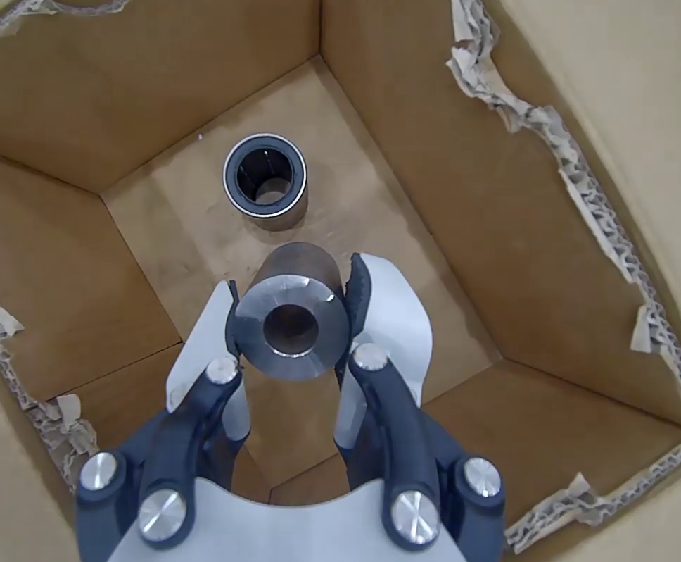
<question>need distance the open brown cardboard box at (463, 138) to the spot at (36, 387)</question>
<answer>Approximately 22.3 centimetres</answer>
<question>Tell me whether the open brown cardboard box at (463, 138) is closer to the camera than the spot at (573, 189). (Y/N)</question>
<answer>N</answer>
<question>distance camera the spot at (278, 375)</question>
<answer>Approximately 10.3 centimetres</answer>
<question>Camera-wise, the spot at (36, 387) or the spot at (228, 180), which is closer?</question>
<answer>The spot at (36, 387)</answer>
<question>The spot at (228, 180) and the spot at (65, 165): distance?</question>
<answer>Approximately 11.9 centimetres</answer>
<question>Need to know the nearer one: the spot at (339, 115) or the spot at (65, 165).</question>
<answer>The spot at (65, 165)</answer>
